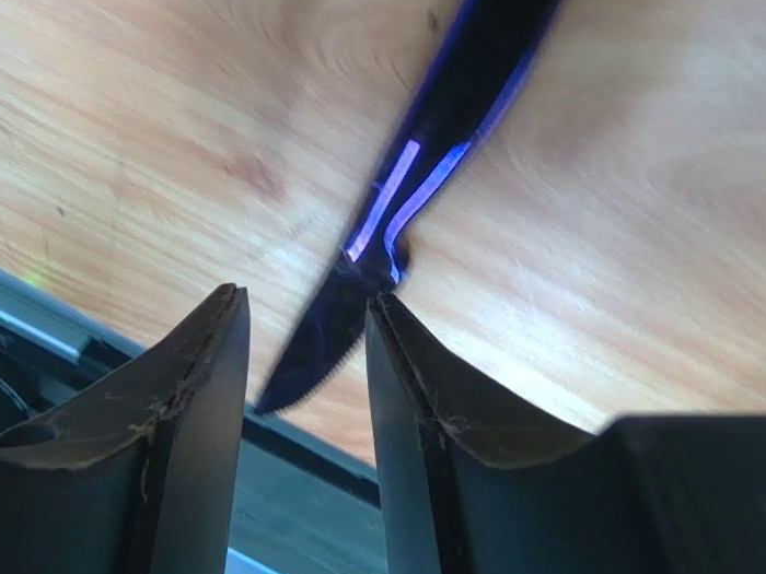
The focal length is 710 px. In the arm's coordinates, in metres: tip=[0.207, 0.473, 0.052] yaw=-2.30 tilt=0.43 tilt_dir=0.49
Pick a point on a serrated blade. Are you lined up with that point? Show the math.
Serrated blade: at (327, 334)
Where the gripper would land: (360, 203)
Offset right in the image ≈ -0.008 m
Offset up in the image ≈ -0.055 m
Image right, in the arm's axes = (cos(yaw), sin(yaw)) = (cos(-2.30), sin(-2.30)) = (-0.666, -0.746)
Image up, in the arm's axes = (-sin(yaw), cos(yaw)) = (0.746, -0.666)
Move = offset right × image right + offset up × image up = -0.008 × (-0.666, -0.746) + (-0.055) × (0.746, -0.666) = (-0.036, 0.043) m
New position = tip + move = (0.207, 0.473) + (-0.036, 0.043) = (0.171, 0.516) m
Length of the move = √((-0.036)² + 0.043²) = 0.056 m
Lined up (within 0.02 m)? 0.056 ≥ 0.02, so no
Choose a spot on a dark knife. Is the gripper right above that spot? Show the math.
Dark knife: at (477, 71)
Where the gripper would land: (360, 203)
Offset right in the image ≈ 0.024 m
Offset up in the image ≈ 0.043 m
Image right, in the arm's axes = (cos(yaw), sin(yaw)) = (cos(-2.30), sin(-2.30)) = (-0.666, -0.746)
Image up, in the arm's axes = (-sin(yaw), cos(yaw)) = (0.746, -0.666)
Move = offset right × image right + offset up × image up = 0.024 × (-0.666, -0.746) + 0.043 × (0.746, -0.666) = (0.016, -0.047) m
New position = tip + move = (0.207, 0.473) + (0.016, -0.047) = (0.223, 0.426) m
Length of the move = √(0.016² + (-0.047)²) = 0.050 m
Lined up (within 0.02 m)? 0.050 ≥ 0.02, so no
